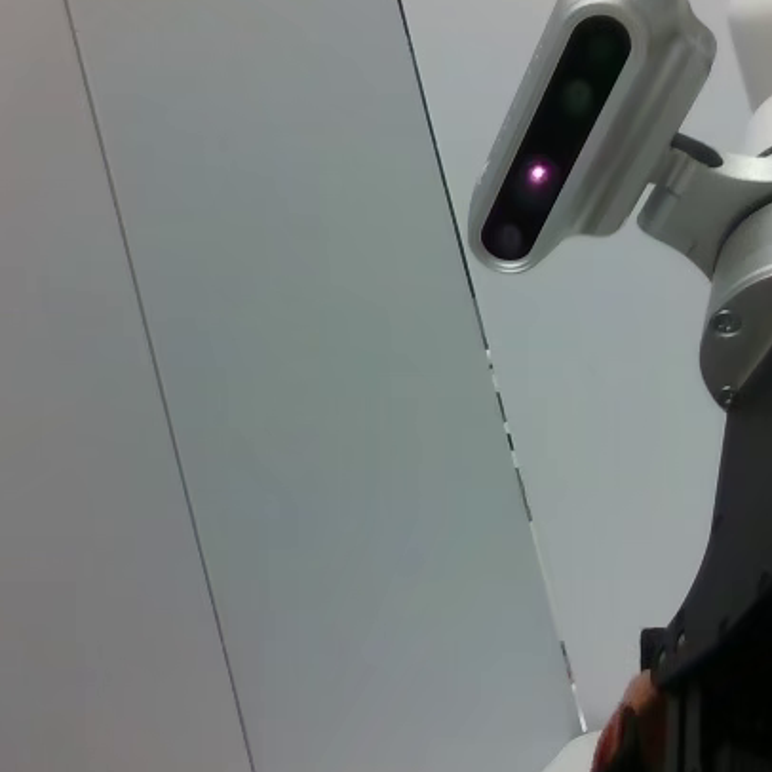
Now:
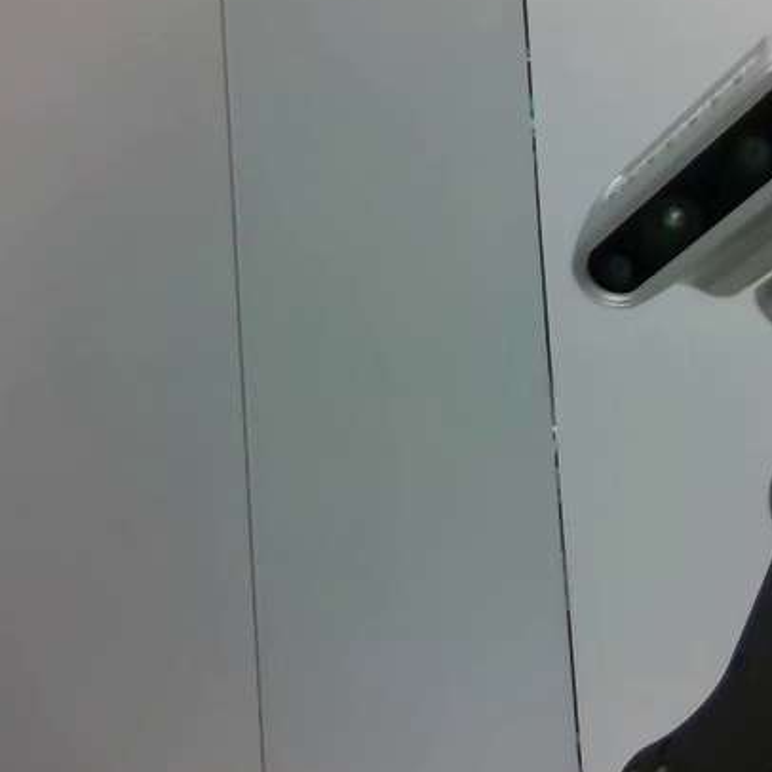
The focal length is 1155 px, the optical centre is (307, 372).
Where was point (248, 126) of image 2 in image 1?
[121, 117]
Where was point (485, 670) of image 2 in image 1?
[461, 605]
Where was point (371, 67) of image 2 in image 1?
[238, 34]
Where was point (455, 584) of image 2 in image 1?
[416, 528]
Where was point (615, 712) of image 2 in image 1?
[594, 620]
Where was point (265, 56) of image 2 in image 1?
[126, 43]
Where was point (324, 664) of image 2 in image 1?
[298, 632]
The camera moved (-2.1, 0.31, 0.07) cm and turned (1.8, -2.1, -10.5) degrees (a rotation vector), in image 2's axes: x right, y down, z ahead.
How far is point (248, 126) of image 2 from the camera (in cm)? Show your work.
In image 1: (121, 117)
Lens distortion: small
Without the rotation = (121, 117) rotated by (-1.8, 2.1, 10.5) degrees = (211, 130)
Parallax in x = 211 − 248 = -37 px
Pixels from centre = 211 − 307 = -96 px
Depth = (focal length × move right − pixels from centre × move ahead) ÷ parallax = (1155 × (-2.1) − (-96) × 0.07) ÷ (-37) = (-2425.5 − (-6.72)) ÷ (-37) = -2418.78 ÷ (-37) = 65.4 cm
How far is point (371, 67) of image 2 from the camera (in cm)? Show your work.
In image 1: (238, 34)
Lens distortion: small
Without the rotation = (238, 34) rotated by (-1.8, 2.1, 10.5) degrees = (339, 70)
Parallax in x = 339 − 371 = -32 px
Pixels from centre = 339 − 307 = 32 px
Depth = (focal length × move right − pixels from centre × move ahead) ÷ parallax = (1155 × (-2.1) − 32 × 0.07) ÷ (-32) = (-2425.5 − 2.24) ÷ (-32) = -2427.74 ÷ (-32) = 75.9 cm
